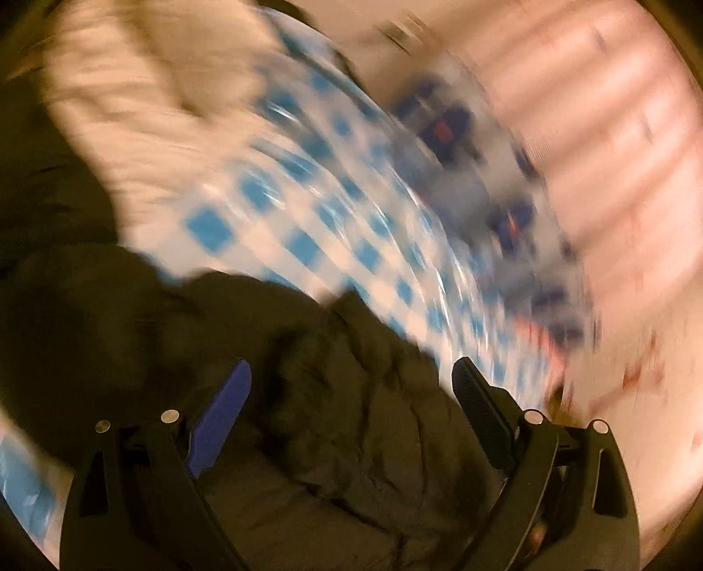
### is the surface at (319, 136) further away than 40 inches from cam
no

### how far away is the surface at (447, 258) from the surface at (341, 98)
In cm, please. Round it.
44 centimetres

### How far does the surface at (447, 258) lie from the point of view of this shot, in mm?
631 millimetres

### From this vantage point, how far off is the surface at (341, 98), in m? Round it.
0.43 metres

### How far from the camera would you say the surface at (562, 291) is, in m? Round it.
0.91 metres

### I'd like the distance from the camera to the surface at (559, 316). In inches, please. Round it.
40 inches

